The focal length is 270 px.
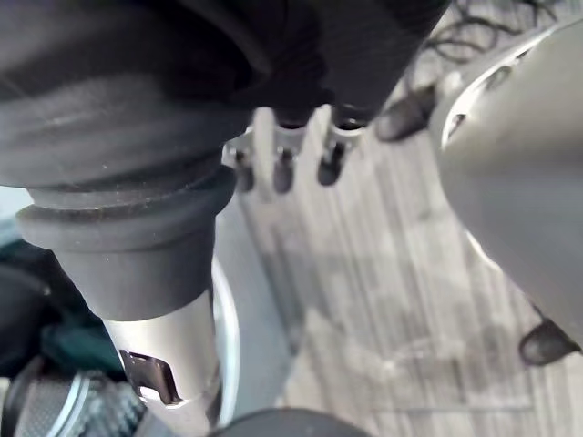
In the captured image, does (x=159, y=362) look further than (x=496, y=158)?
No

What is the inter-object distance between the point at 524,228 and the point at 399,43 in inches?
4.07

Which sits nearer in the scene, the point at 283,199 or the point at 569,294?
the point at 569,294

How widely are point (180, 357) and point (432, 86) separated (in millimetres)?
602

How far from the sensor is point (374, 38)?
59mm

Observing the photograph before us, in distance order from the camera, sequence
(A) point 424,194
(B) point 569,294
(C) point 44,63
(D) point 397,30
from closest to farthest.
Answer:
(C) point 44,63, (D) point 397,30, (B) point 569,294, (A) point 424,194

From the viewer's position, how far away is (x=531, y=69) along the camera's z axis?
12.5 centimetres

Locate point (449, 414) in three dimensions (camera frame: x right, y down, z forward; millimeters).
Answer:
(366, 409, 603)

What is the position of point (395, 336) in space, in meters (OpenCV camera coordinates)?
(0.250, 0.239, 0.615)

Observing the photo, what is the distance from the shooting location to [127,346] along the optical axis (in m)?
0.063

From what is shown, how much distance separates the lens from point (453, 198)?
171mm

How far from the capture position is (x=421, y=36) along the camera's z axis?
0.212ft

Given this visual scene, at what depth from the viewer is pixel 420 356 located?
1.980ft

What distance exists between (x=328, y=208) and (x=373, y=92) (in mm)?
535

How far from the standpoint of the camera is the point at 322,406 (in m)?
0.715

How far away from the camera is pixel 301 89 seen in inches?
2.79

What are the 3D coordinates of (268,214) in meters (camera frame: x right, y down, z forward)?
(-0.038, -0.037, 0.667)

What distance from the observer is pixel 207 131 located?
0.048m

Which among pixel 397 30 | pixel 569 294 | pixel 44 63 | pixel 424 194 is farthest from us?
pixel 424 194

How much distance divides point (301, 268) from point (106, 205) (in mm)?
629

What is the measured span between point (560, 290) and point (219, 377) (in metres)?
0.137

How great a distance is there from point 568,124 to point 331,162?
0.352 feet

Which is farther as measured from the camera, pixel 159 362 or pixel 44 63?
pixel 159 362
